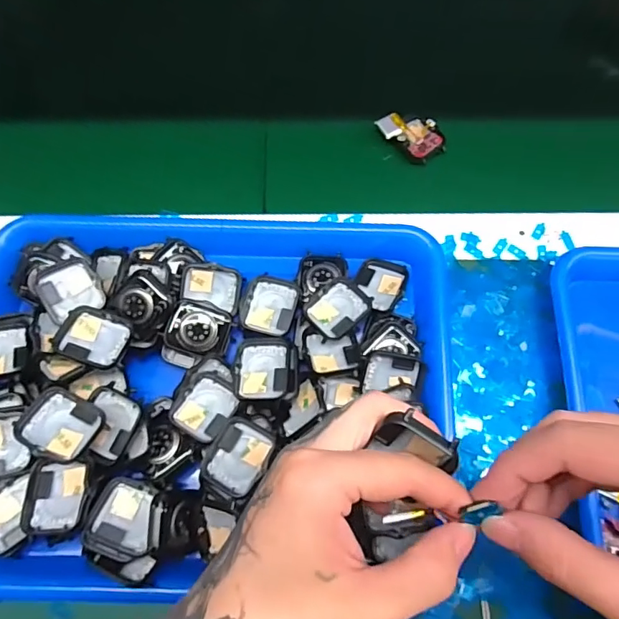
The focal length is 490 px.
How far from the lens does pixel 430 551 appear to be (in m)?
0.187

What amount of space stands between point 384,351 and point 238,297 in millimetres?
116

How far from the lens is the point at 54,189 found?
1.863ft

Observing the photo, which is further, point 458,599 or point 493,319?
point 493,319

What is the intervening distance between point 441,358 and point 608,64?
3.422 feet

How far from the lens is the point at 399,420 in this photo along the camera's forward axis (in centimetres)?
21.0

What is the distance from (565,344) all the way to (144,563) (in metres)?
0.305

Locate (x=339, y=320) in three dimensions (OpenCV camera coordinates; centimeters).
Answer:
(2.2, 0.8, 34.9)

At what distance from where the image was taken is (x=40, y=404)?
30.7cm

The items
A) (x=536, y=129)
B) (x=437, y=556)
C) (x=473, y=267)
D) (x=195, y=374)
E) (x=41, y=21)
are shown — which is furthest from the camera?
(x=41, y=21)

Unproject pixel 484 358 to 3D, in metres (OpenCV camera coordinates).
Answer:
(0.130, 0.037, 0.358)

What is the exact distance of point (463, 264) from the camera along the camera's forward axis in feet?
1.250

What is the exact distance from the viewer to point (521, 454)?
188 millimetres

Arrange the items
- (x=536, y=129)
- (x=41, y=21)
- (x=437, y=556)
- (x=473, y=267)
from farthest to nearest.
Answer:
(x=41, y=21)
(x=536, y=129)
(x=473, y=267)
(x=437, y=556)

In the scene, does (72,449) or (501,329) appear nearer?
(72,449)

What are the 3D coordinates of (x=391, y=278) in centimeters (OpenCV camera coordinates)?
(6.3, -2.3, 36.8)

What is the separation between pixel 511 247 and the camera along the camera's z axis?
15.12 inches

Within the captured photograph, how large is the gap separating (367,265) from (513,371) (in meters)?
0.133

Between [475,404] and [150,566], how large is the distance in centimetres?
23.3

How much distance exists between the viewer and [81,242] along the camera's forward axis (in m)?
0.372

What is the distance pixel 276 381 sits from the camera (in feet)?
1.082

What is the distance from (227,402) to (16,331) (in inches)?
5.97

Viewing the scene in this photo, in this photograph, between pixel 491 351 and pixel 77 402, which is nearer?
pixel 77 402
